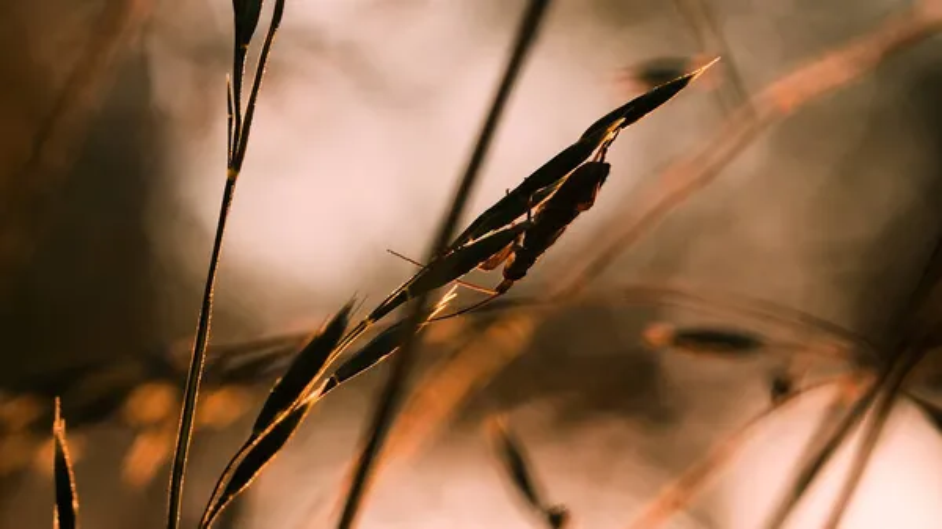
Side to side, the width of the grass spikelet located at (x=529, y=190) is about two millimetres.
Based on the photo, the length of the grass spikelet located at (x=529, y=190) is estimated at twelve millimetres.
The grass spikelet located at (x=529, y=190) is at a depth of one hundred four millimetres.
